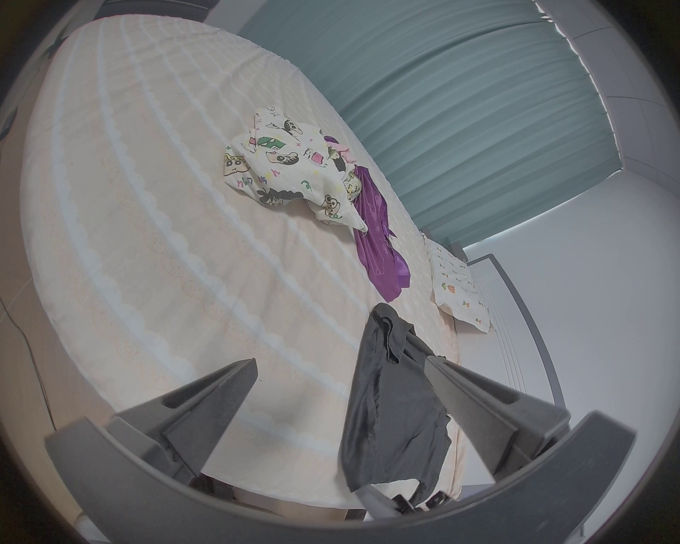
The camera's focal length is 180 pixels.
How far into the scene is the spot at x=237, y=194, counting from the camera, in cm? 21.3
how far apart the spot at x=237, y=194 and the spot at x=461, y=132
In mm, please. 1681
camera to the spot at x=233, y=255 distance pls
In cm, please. 18.4
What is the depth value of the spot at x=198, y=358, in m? 0.122
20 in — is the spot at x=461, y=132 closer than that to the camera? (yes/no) No.
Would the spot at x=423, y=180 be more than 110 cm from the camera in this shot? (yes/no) Yes.
